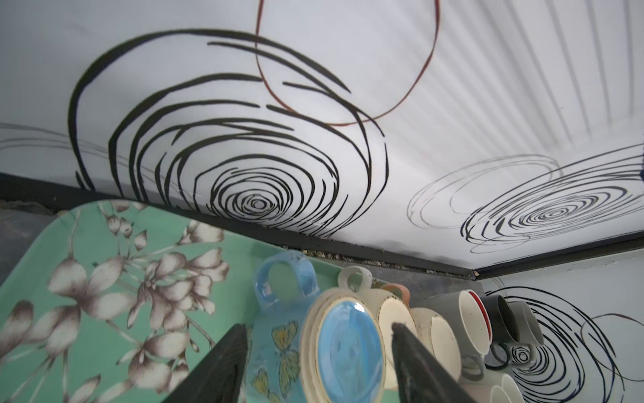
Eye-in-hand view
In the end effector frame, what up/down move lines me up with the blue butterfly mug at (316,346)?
5.5 cm down
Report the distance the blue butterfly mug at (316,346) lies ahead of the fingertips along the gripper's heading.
2.9 cm
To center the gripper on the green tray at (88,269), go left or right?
left
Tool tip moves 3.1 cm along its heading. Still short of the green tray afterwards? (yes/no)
yes
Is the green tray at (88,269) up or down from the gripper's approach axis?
down
